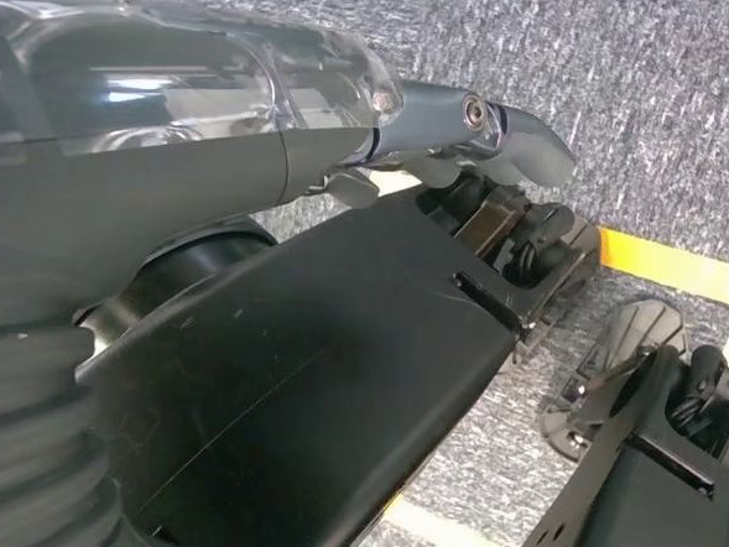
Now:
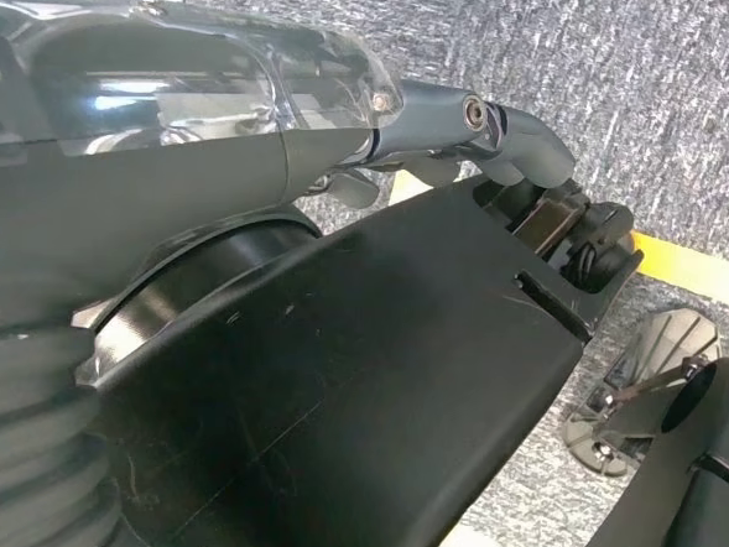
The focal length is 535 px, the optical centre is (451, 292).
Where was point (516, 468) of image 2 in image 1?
[497, 460]
